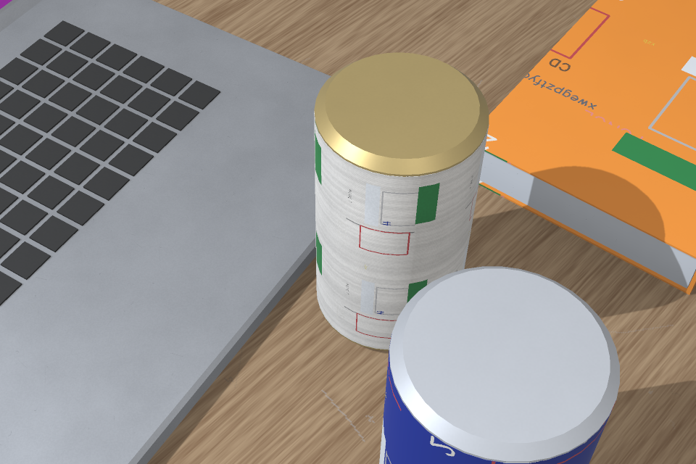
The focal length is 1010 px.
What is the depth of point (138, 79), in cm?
54.5
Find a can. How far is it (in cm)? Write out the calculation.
Position in the image: (392, 186)
Edges: (315, 201), (475, 201)
Size in pixels = 475 - 315 = 160 px
Real size ≈ 6.3 cm
Distance = focal length × real size / size in pixels = 1010 × 6.3 / 160 = 39.8 cm
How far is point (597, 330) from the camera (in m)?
0.33
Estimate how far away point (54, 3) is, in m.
0.59
